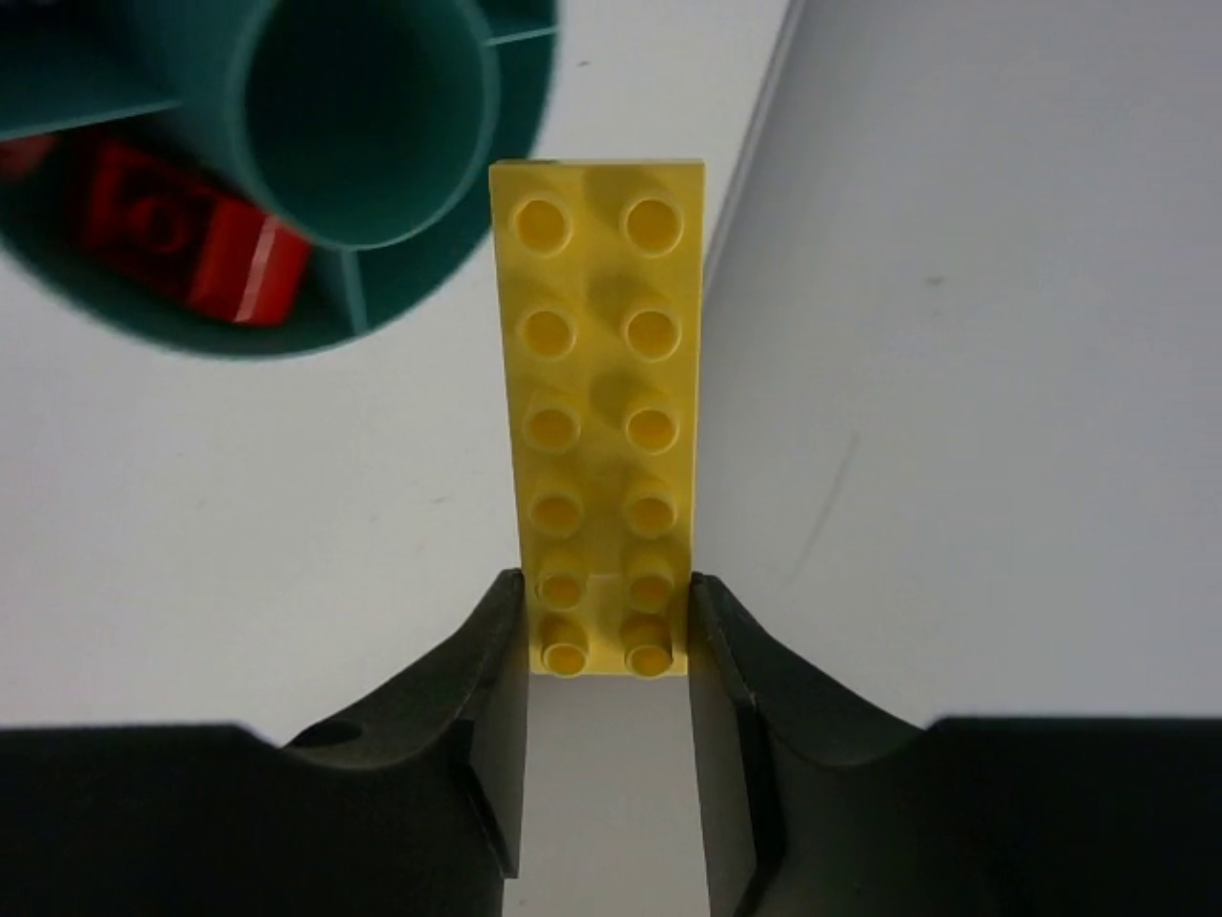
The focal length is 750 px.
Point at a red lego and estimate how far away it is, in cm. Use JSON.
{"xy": [163, 228], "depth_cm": 18.9}
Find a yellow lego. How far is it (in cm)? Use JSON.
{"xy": [596, 237], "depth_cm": 10.6}
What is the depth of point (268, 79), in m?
0.20
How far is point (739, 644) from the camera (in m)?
0.10
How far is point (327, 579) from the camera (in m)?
0.43
